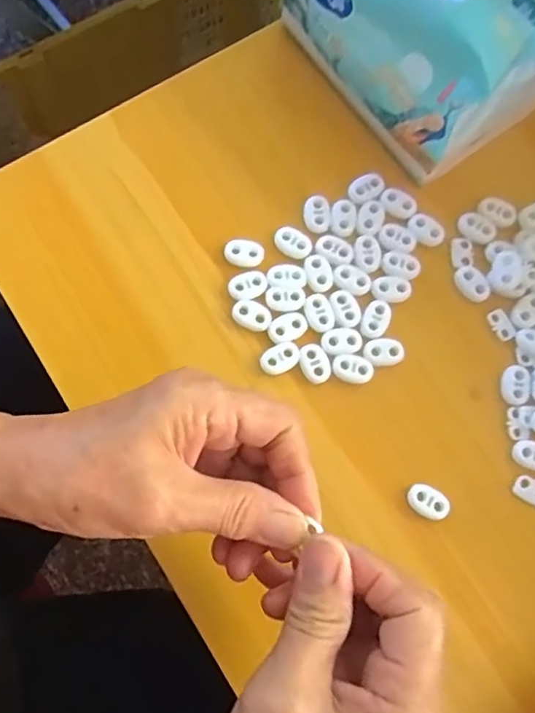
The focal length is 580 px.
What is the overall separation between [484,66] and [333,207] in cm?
10.1

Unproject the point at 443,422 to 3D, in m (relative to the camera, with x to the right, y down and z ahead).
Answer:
(0.097, 0.038, 0.335)

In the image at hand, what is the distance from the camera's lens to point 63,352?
1.116 feet

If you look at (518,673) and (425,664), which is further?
(518,673)

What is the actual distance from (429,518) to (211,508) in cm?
14.7

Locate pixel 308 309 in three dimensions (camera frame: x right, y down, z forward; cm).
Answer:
(2.3, -2.6, 33.6)

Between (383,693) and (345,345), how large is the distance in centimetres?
17.9

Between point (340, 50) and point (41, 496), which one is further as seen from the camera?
point (340, 50)

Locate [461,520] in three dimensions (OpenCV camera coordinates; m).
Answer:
(0.103, 0.089, 0.322)

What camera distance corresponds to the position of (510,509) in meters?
0.329

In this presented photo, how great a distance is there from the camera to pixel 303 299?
337 millimetres

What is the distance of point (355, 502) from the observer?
0.315 metres

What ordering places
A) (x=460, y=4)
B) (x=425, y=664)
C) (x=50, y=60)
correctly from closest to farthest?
(x=425, y=664) → (x=460, y=4) → (x=50, y=60)

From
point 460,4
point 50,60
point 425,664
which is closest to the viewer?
point 425,664

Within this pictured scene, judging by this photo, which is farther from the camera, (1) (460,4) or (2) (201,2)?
(2) (201,2)

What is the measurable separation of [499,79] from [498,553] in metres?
0.242

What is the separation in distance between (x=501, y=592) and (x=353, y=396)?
12.8cm

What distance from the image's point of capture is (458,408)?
33.8 centimetres

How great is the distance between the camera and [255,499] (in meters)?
0.232

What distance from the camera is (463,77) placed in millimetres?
307

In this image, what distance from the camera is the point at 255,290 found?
33.4 cm

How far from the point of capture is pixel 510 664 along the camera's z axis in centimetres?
31.0

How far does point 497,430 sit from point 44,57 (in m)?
0.658
